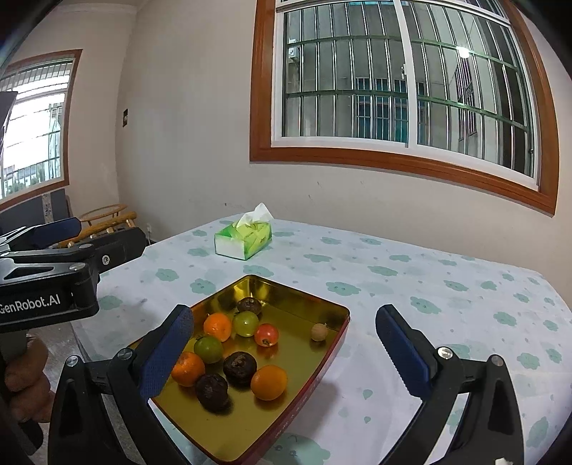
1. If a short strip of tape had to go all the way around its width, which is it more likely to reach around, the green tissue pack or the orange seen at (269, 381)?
the orange
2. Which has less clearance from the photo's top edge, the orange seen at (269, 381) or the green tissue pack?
the green tissue pack
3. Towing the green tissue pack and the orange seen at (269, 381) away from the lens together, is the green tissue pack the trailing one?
no
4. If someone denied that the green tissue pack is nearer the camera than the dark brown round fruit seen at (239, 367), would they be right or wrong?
right
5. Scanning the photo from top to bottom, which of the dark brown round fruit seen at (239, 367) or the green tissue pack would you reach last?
the dark brown round fruit
